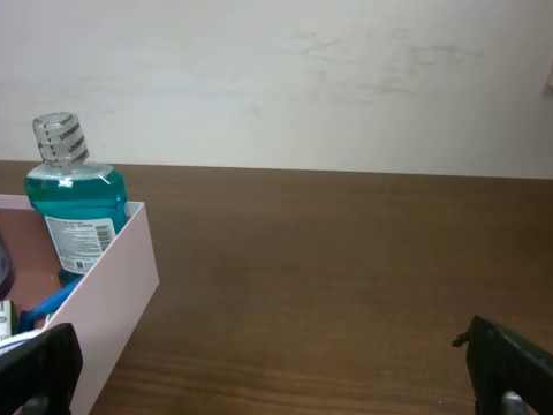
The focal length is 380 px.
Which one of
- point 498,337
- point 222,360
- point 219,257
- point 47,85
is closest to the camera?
point 498,337

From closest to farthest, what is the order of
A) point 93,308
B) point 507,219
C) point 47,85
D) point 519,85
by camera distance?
1. point 93,308
2. point 507,219
3. point 519,85
4. point 47,85

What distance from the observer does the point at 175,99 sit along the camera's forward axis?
58.8cm

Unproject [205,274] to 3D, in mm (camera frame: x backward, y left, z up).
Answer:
(-383, 73, -69)

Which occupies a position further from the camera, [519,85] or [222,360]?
[519,85]

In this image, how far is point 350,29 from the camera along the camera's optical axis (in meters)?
0.52

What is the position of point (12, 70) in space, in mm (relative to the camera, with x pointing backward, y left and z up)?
(-585, 432, 223)

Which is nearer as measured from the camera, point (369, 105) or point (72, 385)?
point (72, 385)

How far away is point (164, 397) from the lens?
26.3cm

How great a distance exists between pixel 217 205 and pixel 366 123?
0.26 meters

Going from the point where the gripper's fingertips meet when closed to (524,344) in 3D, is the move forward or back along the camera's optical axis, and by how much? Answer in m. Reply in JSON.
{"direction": "back", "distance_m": 0.019}

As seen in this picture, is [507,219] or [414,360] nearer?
[414,360]

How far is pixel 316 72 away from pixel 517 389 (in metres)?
0.53

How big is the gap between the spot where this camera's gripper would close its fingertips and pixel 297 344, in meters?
0.23

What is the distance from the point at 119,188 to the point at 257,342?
0.549 feet

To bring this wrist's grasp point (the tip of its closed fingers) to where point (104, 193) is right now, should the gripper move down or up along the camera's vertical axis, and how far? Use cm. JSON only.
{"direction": "up", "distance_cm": 4.6}

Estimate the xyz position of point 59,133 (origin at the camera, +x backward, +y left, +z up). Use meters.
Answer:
(-0.259, 0.156, 0.053)

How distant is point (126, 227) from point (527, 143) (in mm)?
583

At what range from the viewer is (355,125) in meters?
0.58

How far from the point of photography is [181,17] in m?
0.53

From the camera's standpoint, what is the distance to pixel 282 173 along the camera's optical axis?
61.1 centimetres

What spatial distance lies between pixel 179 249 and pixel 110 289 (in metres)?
0.16

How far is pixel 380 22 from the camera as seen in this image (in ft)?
1.68

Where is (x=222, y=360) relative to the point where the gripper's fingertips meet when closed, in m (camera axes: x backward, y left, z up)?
(-0.197, 0.038, -0.085)

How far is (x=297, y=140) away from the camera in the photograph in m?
0.60

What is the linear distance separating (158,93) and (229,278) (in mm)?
354

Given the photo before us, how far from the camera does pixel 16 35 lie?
55.8 centimetres
